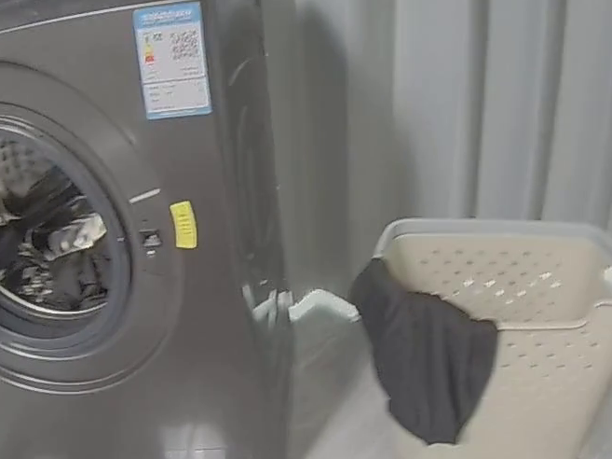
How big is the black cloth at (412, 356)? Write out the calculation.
Physical size: about 18.7 cm
Endpoints: (364, 330), (482, 395)
Size in the image = sqrt((482 - 364)^2 + (395 - 330)^2) = 135 px
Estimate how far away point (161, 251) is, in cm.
53.3
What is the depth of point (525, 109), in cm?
105.1
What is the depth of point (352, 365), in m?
1.027
